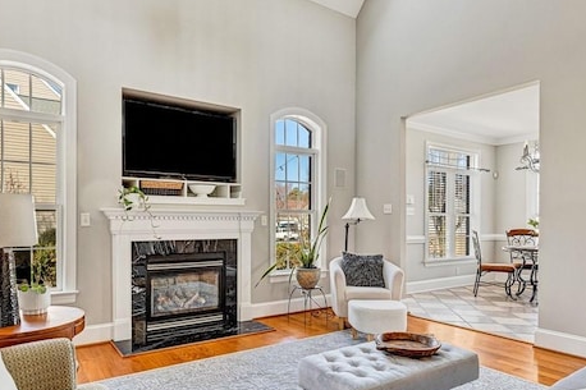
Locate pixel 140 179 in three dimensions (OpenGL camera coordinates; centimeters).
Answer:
(-153, 15, -400)

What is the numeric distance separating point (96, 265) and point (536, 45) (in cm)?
457

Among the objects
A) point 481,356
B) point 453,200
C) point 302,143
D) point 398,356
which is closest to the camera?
point 398,356

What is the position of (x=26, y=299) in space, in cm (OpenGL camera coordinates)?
(-164, -64, -238)

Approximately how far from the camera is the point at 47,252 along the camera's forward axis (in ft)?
11.6

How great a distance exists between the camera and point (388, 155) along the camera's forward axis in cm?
539

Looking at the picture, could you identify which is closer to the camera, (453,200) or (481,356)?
(481,356)

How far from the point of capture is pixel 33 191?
11.5ft

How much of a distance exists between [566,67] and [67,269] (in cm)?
477

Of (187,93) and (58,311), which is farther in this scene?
(187,93)

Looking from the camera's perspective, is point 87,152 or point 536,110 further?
point 536,110

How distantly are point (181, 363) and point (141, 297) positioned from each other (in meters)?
0.96

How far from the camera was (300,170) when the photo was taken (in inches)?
211

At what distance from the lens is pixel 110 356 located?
335 cm

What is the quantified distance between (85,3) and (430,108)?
12.5 ft

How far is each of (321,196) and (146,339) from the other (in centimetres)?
276

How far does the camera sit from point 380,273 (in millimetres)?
4472

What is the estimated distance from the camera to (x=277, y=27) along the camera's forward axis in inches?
200

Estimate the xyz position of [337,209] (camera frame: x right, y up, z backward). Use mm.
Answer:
(566, -193, -5534)

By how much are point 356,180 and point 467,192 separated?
3.25 meters

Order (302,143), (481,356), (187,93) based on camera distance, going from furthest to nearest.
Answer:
(302,143)
(187,93)
(481,356)

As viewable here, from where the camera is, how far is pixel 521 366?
3.43m

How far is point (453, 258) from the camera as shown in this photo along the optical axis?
7481 mm
